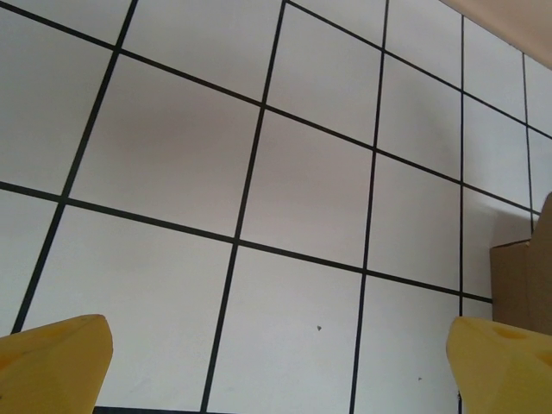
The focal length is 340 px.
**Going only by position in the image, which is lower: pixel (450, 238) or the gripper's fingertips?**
the gripper's fingertips

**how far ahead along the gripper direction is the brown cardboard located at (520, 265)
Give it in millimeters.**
162 mm

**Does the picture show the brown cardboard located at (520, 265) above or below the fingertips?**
above

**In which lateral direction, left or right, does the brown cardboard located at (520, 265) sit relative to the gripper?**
right

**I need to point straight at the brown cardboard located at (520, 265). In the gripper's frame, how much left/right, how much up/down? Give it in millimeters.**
202 mm to the right, then 94 mm down

